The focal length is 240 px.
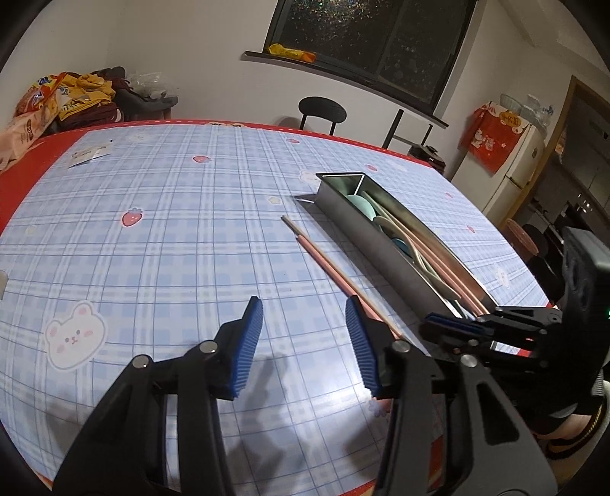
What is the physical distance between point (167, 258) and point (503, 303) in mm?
469

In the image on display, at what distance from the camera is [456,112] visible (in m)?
1.394

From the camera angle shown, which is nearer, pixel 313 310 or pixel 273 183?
pixel 313 310

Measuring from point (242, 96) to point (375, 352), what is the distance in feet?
4.213

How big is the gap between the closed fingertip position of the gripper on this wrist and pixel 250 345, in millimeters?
44

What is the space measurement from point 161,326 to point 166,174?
8.55 inches

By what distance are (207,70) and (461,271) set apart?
1265 mm

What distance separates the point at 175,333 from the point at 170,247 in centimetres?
8.6

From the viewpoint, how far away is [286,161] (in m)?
0.385

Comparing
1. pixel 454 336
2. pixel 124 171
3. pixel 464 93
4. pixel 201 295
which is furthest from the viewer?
pixel 464 93

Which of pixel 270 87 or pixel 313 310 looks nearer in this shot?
pixel 313 310

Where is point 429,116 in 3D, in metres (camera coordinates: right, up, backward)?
(0.930, 0.958, -1.380)

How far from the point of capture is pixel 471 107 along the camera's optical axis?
1355mm

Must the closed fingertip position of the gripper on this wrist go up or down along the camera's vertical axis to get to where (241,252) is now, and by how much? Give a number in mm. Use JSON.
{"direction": "up", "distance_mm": 28}

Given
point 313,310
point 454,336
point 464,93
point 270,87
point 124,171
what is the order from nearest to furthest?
point 454,336, point 313,310, point 124,171, point 270,87, point 464,93

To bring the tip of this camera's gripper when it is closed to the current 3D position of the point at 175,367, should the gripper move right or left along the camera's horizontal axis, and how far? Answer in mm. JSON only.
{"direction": "left", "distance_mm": 48}

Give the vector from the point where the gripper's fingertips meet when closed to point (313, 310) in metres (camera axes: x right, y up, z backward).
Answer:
(0.007, -0.019, -0.060)

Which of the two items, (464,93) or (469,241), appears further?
(464,93)

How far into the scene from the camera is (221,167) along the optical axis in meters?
0.315

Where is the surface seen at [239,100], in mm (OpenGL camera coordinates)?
(-339, 750, -1017)

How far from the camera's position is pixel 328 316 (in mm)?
190

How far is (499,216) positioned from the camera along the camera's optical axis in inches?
59.35

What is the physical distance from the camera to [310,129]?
1229 millimetres

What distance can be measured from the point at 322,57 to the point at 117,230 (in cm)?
140.5

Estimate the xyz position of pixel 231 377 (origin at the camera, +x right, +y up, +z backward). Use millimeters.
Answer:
(-25, -44, -67)

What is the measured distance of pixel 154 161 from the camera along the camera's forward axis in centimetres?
28.5

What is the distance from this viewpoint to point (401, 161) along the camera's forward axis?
622 mm
